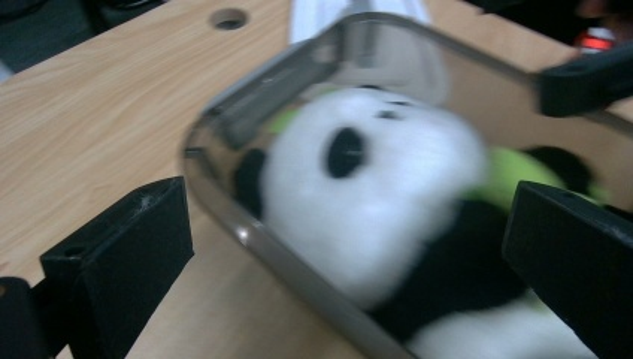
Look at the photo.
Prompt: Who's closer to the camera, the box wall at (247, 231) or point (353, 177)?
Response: box wall at (247, 231)

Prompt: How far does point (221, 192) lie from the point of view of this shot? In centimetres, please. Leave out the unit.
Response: 12.6

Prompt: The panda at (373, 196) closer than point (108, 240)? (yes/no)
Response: No.

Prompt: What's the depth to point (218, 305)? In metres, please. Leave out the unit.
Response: 0.224

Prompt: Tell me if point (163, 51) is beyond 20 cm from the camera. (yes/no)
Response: Yes.

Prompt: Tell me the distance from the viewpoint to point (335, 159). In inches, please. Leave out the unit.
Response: 6.1

